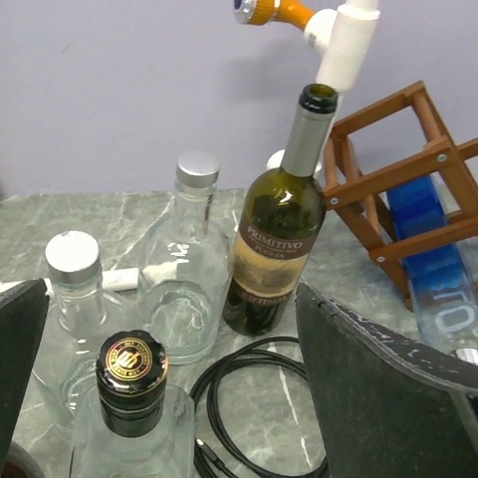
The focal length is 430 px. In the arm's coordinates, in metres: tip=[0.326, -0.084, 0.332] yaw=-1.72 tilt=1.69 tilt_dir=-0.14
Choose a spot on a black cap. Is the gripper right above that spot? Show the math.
Black cap: pixel (131, 363)
Where the gripper would land: (164, 352)
Gap right in the picture ~ -0.012 m
Gap up in the picture ~ -0.006 m
Picture right, in the arm's axes = (cos(yaw), sin(yaw)) = (cos(-1.72), sin(-1.72)) = (-0.149, -0.989)
Picture up, in the arm's axes = (-sin(yaw), cos(yaw)) = (0.989, -0.149)
Move = gap right * picture right + gap up * picture up = -0.012 * (-0.149, -0.989) + (-0.006) * (0.989, -0.149) = (-0.004, 0.013) m
New position = tip + move = (0.326, -0.084) + (-0.004, 0.013) = (0.322, -0.071) m
Length of the move = sqrt((-0.004)**2 + 0.013**2) = 0.014 m
Lined up (within 0.02 m)? 0.014 < 0.02, so yes
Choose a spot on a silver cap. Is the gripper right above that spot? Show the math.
Silver cap: pixel (73, 256)
Where the gripper would land: (164, 352)
Gap right in the picture ~ -0.056 m
Gap up in the picture ~ 0.084 m
Picture right, in the arm's axes = (cos(yaw), sin(yaw)) = (cos(-1.72), sin(-1.72)) = (-0.149, -0.989)
Picture up, in the arm's axes = (-sin(yaw), cos(yaw)) = (0.989, -0.149)
Move = gap right * picture right + gap up * picture up = -0.056 * (-0.149, -0.989) + 0.084 * (0.989, -0.149) = (0.091, 0.043) m
New position = tip + move = (0.326, -0.084) + (0.091, 0.043) = (0.417, -0.041) m
Length of the move = sqrt(0.091**2 + 0.043**2) = 0.101 m
Lined up (within 0.02 m)? 0.101 >= 0.02, so no
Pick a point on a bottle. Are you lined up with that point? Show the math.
Bottle: pixel (281, 221)
Where the gripper would land: (164, 352)
Gap right in the picture ~ 0.098 m
Gap up in the picture ~ 0.186 m
Picture right, in the arm's axes = (cos(yaw), sin(yaw)) = (cos(-1.72), sin(-1.72)) = (-0.149, -0.989)
Picture up, in the arm's axes = (-sin(yaw), cos(yaw)) = (0.989, -0.149)
Move = gap right * picture right + gap up * picture up = 0.098 * (-0.149, -0.989) + 0.186 * (0.989, -0.149) = (0.169, -0.125) m
New position = tip + move = (0.326, -0.084) + (0.169, -0.125) = (0.495, -0.209) m
Length of the move = sqrt(0.169**2 + (-0.125)**2) = 0.210 m
Lined up (within 0.02 m)? 0.210 >= 0.02, so no
